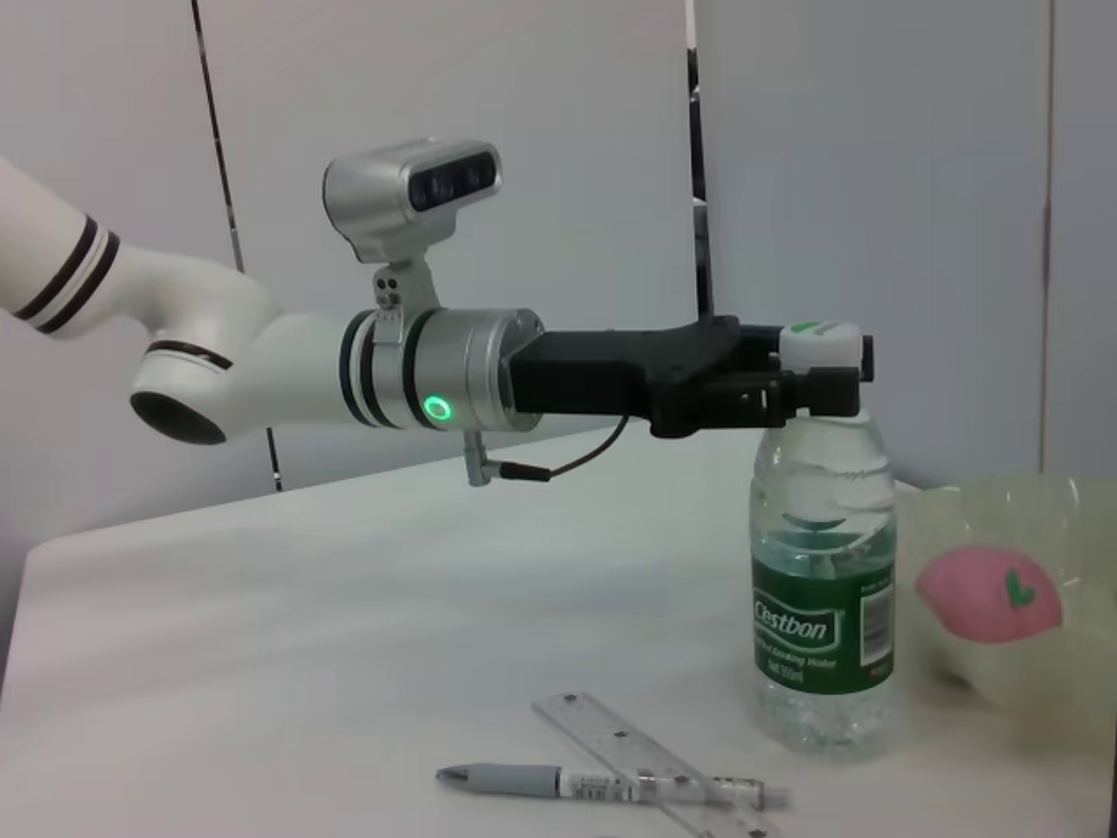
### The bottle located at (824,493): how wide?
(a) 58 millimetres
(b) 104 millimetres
(a)

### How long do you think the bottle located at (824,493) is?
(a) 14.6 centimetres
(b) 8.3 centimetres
(a)

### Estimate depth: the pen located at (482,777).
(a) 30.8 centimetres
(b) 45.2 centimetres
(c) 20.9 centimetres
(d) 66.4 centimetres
(b)

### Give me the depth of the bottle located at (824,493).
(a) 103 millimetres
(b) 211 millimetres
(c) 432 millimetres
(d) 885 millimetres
(c)

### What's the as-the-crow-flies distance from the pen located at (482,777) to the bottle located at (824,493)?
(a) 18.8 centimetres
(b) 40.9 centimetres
(a)

